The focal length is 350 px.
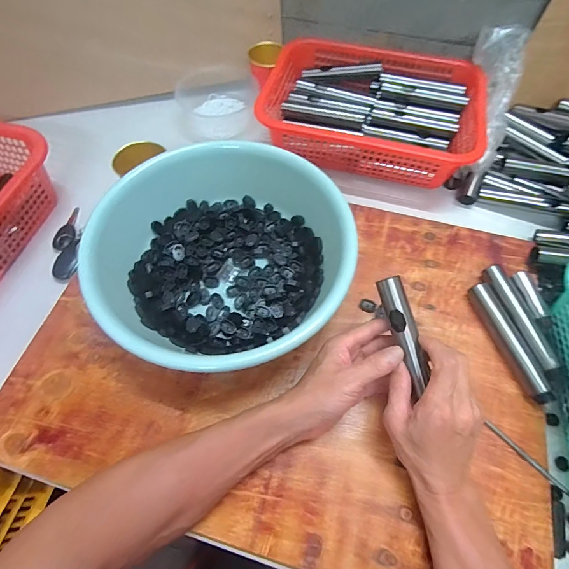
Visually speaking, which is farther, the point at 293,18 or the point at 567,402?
the point at 293,18

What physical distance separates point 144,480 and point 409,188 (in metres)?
0.54

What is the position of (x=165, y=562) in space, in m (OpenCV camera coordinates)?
(-0.310, 0.723, 0.921)

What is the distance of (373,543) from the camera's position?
1.132ft

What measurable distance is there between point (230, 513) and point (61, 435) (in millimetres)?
204

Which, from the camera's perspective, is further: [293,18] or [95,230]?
[293,18]

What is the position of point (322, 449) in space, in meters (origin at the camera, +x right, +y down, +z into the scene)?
(0.041, 0.179, 0.386)

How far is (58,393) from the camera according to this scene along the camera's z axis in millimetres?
407

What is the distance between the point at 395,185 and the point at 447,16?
0.26 m

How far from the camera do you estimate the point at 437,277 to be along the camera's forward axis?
1.599ft

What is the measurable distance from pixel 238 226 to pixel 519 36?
0.51m

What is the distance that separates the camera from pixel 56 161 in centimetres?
60.0

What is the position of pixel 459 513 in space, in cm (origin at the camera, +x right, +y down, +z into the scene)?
(15.7, 20.5, 31.7)

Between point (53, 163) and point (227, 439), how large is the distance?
0.55m

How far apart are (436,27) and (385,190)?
267 mm

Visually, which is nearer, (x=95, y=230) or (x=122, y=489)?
(x=122, y=489)

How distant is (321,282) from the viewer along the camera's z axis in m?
0.44

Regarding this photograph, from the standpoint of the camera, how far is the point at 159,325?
425mm

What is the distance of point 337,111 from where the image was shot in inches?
23.91

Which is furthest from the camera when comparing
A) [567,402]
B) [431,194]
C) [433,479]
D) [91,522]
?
[431,194]

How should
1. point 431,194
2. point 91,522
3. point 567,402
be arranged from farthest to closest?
point 431,194 → point 567,402 → point 91,522

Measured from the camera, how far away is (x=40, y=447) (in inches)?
15.05

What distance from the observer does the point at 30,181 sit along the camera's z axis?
0.48m
